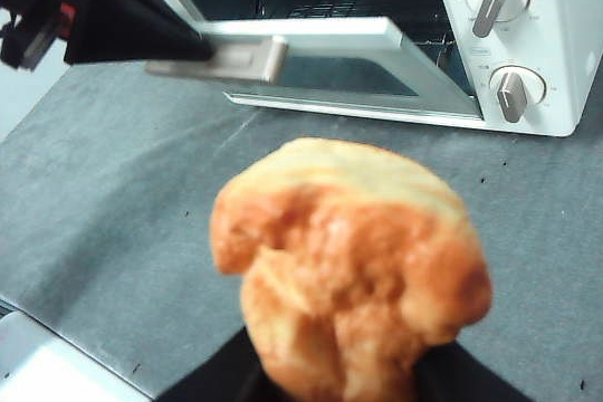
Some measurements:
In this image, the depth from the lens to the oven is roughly 31.2 cm.
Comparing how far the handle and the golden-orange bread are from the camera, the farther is the handle.
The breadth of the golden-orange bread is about 4.2 cm.
